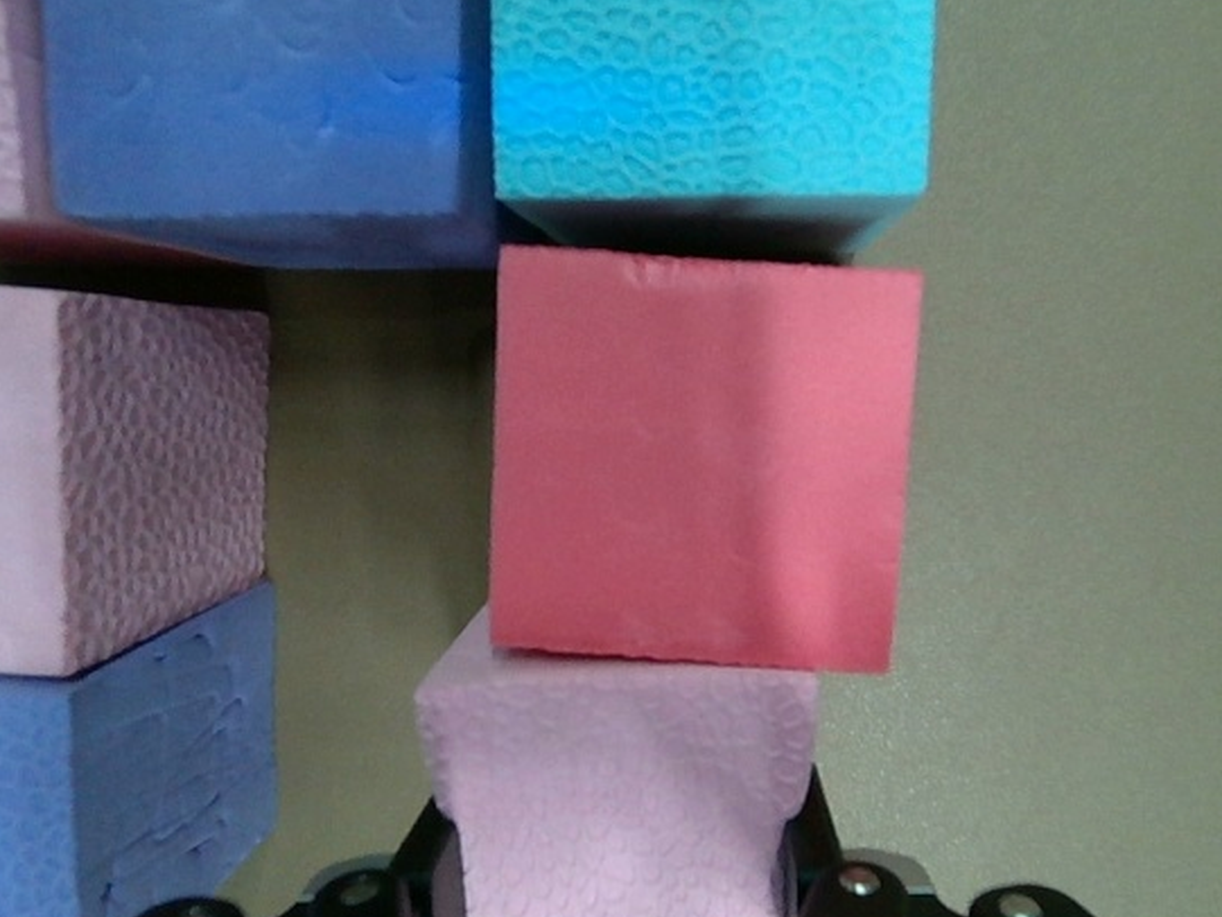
How far off is the pink block seen at <622, 796> from whoever took this picture in cm? Round it.
=> 13
Judging by the image, how wide do you think the pink foam cube seen at <701, 414> is in cm? Round it.
=> 6
Looking at this photo, what's the depth of the pink foam cube seen at <701, 414> in cm? Round it.
=> 12
